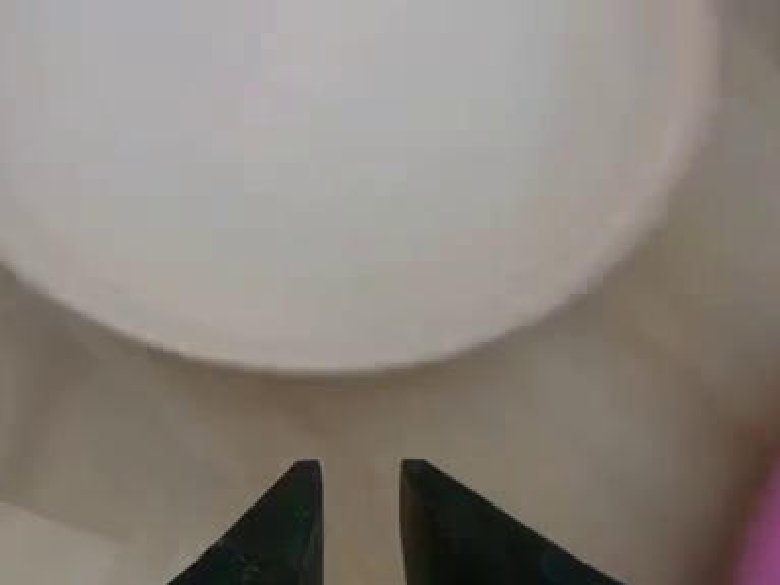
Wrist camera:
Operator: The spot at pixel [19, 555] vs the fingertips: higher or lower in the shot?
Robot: lower
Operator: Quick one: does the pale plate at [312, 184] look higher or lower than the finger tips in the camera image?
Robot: higher
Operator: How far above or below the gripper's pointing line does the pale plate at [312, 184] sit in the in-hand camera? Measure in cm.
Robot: up 4.0 centimeters
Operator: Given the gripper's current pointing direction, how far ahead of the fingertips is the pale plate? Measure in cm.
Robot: approximately 8.0 centimeters
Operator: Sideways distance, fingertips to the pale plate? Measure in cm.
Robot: left 1.0 centimeters
